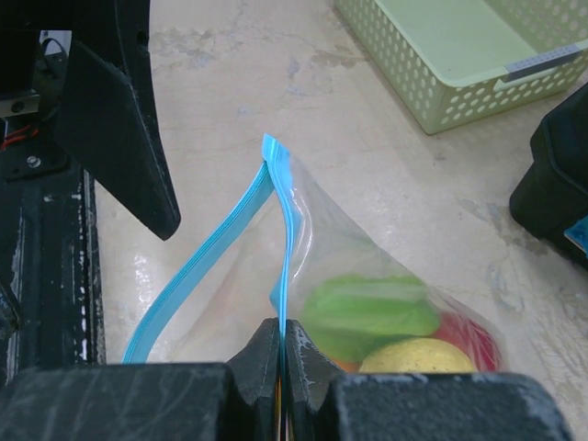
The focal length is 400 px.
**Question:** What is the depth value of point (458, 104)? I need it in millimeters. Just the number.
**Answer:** 408

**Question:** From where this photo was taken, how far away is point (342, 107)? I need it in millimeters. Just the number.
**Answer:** 475

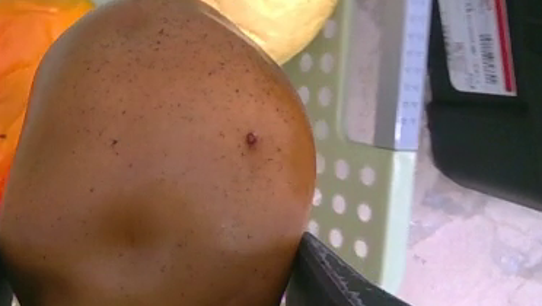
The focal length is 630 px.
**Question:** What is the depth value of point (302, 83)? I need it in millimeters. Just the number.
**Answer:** 294

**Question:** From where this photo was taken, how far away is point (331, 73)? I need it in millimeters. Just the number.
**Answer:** 276

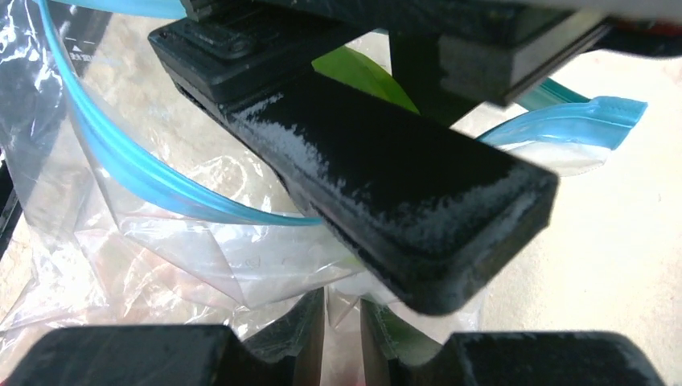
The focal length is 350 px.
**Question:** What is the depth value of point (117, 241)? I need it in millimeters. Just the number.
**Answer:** 175

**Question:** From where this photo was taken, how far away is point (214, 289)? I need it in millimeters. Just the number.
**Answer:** 177

